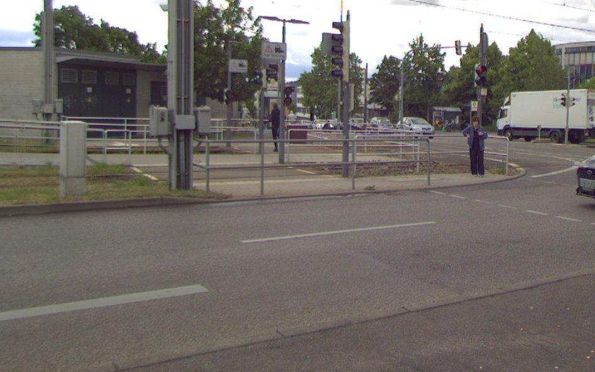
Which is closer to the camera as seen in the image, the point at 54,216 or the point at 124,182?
the point at 54,216

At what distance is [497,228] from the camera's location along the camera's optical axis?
8.03 metres

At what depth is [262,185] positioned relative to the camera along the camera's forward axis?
12.3m

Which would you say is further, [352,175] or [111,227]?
[352,175]

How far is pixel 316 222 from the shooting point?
8592 millimetres

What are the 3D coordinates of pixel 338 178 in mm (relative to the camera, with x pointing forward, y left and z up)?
(13748, -919, 159)

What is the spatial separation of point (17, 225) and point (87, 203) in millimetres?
1706

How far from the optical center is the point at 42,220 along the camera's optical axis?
8739 mm

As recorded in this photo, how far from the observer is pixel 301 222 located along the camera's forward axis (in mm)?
8620

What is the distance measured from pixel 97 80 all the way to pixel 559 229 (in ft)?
86.7

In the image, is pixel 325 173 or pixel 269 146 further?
pixel 269 146

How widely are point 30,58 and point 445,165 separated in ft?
65.3

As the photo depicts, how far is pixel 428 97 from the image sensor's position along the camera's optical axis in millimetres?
75052

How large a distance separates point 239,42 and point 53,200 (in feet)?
75.1

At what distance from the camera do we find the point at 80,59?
29170 millimetres

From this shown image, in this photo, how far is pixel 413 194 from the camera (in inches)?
449

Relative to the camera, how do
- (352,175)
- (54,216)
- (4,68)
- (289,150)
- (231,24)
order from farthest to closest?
(231,24), (4,68), (289,150), (352,175), (54,216)

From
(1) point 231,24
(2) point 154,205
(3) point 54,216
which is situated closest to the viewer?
(3) point 54,216

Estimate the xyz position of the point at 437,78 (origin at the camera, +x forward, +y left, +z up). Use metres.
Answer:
(73.86, -17.26, 12.69)

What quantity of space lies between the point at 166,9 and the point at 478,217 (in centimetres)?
655

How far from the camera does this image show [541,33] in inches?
2304

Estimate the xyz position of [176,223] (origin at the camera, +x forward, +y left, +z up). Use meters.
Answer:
(8.54, 1.56, -0.45)

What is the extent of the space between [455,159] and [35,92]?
18.7 meters
